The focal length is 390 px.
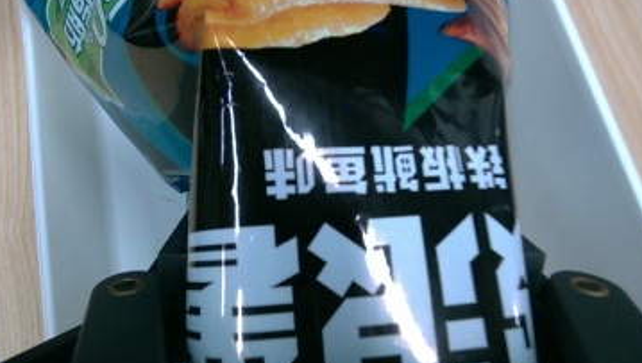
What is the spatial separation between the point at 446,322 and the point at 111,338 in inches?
2.07

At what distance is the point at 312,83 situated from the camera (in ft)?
0.21

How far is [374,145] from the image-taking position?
6.5 centimetres

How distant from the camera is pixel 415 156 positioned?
0.07 metres

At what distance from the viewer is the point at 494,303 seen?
64 millimetres

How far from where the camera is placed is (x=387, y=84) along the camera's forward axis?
0.219 ft

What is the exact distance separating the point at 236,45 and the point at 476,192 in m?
0.05

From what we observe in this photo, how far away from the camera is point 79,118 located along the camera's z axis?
0.17 metres

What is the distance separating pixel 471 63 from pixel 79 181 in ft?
0.54

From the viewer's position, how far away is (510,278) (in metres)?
0.07

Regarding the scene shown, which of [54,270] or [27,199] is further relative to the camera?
[27,199]

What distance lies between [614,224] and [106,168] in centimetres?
20.7

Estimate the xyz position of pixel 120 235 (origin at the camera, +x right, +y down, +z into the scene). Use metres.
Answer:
(-0.089, 0.024, 0.167)

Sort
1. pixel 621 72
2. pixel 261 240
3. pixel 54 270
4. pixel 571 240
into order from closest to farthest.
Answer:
1. pixel 261 240
2. pixel 54 270
3. pixel 571 240
4. pixel 621 72

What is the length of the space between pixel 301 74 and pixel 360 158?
0.056 ft

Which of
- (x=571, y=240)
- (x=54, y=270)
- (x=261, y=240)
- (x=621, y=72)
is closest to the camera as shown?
(x=261, y=240)

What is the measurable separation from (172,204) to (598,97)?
0.18 meters

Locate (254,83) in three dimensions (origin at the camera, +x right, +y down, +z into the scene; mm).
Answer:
(-11, -16, 63)

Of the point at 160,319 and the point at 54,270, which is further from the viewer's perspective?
the point at 54,270

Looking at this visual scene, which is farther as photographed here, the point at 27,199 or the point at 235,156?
the point at 27,199

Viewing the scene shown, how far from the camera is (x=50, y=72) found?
0.16m

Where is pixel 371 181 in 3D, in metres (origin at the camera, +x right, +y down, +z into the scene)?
(0.008, 0.000, 0.064)

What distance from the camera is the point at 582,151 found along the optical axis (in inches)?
5.97
